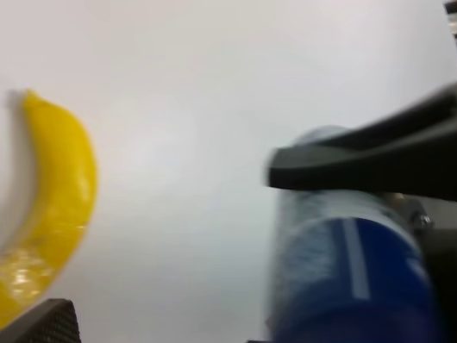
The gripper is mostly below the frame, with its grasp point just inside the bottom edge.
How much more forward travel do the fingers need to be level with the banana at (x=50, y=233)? 189 millimeters more.
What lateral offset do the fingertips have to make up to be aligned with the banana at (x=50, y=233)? It's 139 millimeters to the left.
